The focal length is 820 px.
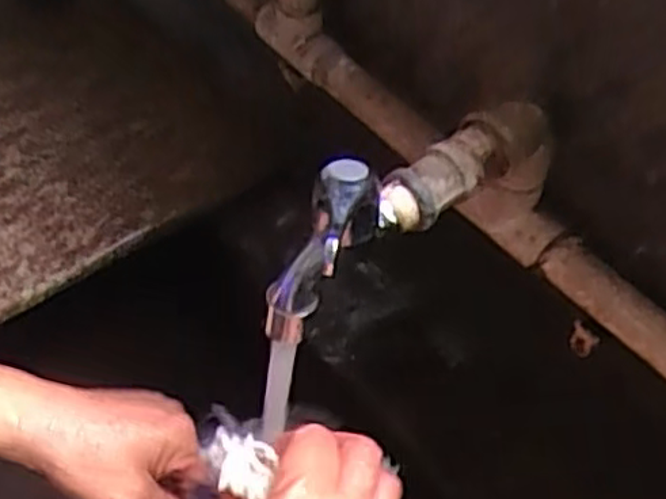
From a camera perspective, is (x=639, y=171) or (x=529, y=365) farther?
(x=529, y=365)

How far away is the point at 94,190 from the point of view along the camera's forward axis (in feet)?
2.300

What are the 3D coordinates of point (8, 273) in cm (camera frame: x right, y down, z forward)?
(-25.5, 1.9, 64.4)

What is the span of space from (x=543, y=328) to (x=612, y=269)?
7.48 inches

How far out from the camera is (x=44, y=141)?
73.6 centimetres

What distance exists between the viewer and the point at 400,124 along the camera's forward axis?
499mm

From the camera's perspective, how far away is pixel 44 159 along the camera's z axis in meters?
0.725

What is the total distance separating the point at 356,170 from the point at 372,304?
13.30 inches

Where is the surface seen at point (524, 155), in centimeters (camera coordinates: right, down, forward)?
(9.1, -4.5, 38.9)

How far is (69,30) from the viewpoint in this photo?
3.033 feet

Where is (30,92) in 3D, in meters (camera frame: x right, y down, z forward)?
(-0.291, -0.151, 0.789)

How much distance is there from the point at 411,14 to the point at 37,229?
35.7 centimetres

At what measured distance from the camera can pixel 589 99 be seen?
0.396m

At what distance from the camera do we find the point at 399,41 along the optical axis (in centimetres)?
52.3

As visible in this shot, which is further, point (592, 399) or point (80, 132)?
point (80, 132)

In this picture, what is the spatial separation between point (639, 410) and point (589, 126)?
268 millimetres

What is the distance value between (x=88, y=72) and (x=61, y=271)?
1.166 ft

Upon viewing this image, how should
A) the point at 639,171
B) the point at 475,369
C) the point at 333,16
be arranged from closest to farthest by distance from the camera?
the point at 639,171 → the point at 333,16 → the point at 475,369

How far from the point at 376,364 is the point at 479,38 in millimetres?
278

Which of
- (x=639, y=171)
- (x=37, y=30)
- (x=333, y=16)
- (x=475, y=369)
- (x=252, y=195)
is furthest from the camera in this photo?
(x=37, y=30)

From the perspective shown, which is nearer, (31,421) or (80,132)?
(31,421)

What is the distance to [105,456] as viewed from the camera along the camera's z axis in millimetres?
435

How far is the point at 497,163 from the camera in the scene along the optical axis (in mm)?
381
